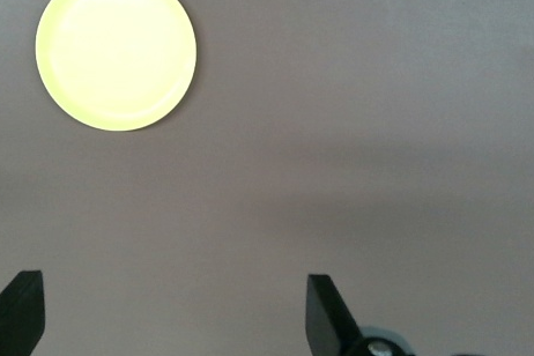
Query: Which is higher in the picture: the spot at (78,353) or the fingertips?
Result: the fingertips
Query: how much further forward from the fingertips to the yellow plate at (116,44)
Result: 0.380 m
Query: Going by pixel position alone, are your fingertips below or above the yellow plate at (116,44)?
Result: below
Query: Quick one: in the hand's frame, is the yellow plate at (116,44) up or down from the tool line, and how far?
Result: up: 0.107 m
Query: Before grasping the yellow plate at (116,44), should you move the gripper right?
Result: nope
